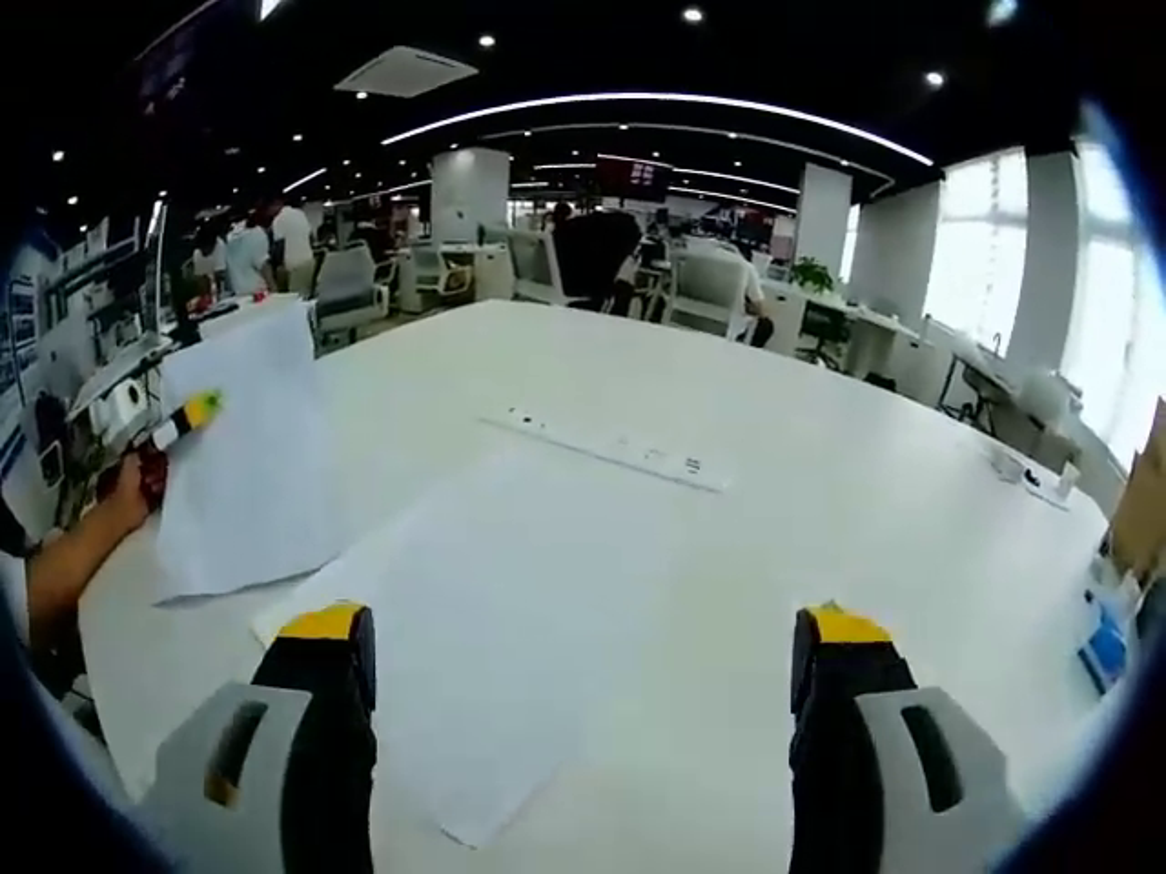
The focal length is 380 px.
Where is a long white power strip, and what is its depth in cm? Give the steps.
Position in the image: (642, 456)
Endpoints: (497, 415), (727, 481)
Span in the image = sqrt((727 - 497)^2 + (481 - 415)^2) = 239 px
True span ≈ 27.6 cm
Distance from the camera = focal length * true span / span in the image = 380 * 27.6 / 239 = 43.9 cm
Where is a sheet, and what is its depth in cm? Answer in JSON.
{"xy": [512, 590], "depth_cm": 25.0}
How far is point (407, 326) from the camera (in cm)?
81.0
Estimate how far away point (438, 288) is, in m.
3.28
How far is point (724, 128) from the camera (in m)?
3.47
